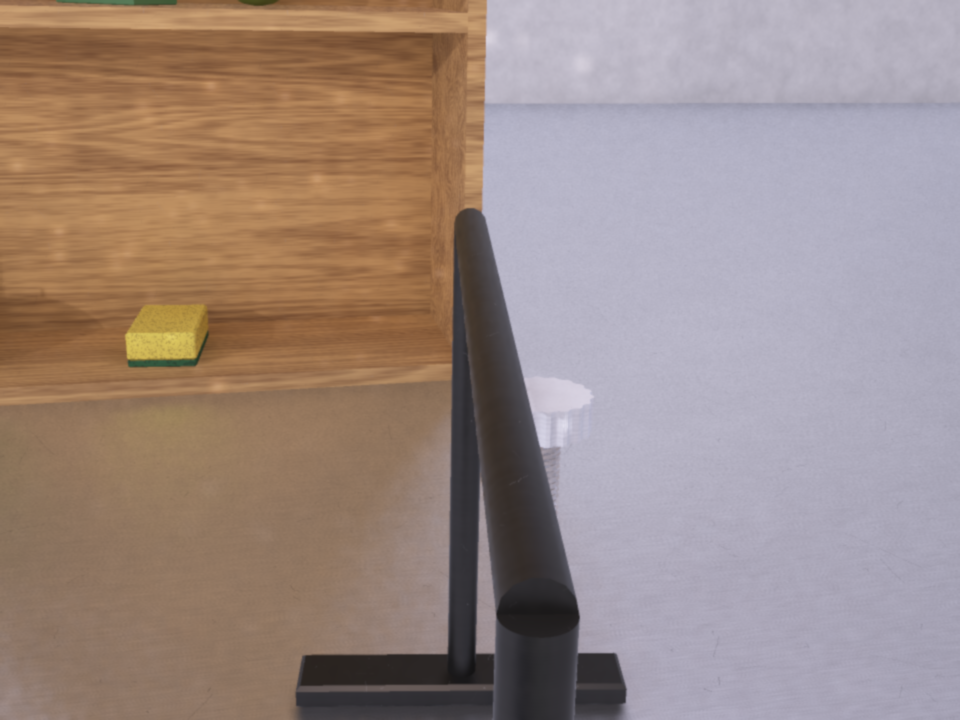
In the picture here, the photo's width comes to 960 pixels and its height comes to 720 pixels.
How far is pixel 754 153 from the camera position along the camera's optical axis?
7.664 ft

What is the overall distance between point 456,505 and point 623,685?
0.12 meters

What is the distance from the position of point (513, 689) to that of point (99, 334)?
92.5 centimetres

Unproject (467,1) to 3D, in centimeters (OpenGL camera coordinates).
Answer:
(-1.0, 28.4, -88.2)

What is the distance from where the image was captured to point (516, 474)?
0.725ft

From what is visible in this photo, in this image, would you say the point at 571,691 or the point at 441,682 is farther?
the point at 441,682

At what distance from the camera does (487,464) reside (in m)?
0.23

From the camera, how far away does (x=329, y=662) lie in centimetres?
55.3

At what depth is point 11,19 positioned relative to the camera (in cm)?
81.1

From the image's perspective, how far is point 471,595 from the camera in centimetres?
53.1

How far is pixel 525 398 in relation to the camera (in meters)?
0.27

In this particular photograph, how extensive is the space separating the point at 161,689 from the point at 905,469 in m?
0.55

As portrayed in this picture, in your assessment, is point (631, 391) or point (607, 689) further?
point (631, 391)

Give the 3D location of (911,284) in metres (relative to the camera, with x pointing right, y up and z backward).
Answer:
(0.517, 0.090, -1.332)

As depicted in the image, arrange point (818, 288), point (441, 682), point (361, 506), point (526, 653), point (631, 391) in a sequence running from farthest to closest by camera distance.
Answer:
point (818, 288) → point (631, 391) → point (361, 506) → point (441, 682) → point (526, 653)

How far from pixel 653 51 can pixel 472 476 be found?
2.90 meters

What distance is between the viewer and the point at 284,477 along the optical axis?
0.78 m

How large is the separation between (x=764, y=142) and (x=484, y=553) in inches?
79.46

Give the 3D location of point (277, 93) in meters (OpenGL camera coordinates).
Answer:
(-0.185, 0.244, -1.017)

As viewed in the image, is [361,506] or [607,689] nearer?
[607,689]

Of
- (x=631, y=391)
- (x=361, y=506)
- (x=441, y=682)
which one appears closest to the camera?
(x=441, y=682)

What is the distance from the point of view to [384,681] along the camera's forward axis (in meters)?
0.54

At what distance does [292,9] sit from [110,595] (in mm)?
476
